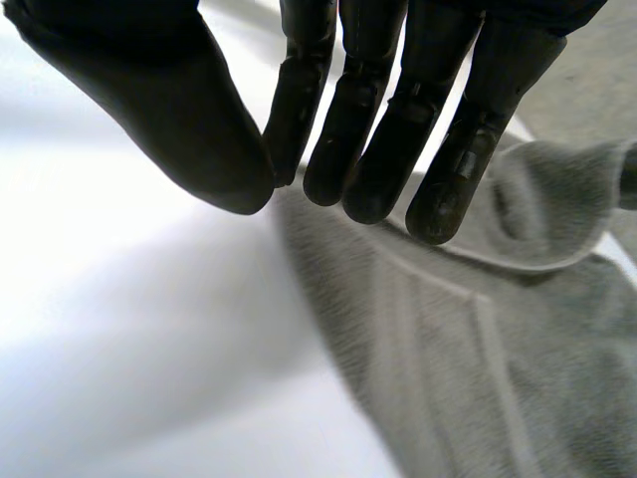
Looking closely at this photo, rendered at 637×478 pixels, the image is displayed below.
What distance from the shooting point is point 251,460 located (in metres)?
0.165

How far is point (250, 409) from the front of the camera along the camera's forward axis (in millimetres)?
175

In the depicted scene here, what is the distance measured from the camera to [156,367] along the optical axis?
0.165m

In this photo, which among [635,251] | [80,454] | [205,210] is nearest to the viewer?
[80,454]

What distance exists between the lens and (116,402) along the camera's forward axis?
0.154 meters

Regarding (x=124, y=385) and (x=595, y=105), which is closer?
(x=124, y=385)

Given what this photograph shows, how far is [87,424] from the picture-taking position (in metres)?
0.146

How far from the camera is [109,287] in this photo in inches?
7.05

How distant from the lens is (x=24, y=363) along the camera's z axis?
5.98 inches

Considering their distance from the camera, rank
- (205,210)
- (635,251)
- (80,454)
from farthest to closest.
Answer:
1. (635,251)
2. (205,210)
3. (80,454)

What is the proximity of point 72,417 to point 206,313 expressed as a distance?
66 millimetres

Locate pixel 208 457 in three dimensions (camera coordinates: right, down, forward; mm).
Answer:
(-43, 89, 156)

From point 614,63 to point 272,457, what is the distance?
75.6 centimetres

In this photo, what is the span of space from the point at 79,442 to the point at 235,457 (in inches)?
2.34

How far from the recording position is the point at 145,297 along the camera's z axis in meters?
0.181

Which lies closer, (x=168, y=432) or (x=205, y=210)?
(x=168, y=432)

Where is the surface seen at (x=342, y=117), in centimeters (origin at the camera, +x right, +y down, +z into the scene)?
(1.0, -4.2, 14.0)

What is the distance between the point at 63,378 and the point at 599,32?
0.829 meters

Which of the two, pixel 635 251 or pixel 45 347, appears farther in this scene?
pixel 635 251

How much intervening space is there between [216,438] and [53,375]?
69 millimetres

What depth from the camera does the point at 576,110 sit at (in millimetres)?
653

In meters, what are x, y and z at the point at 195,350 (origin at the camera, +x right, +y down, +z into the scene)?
(-0.054, 0.052, 0.177)

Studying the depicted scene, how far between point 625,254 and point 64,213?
717 mm
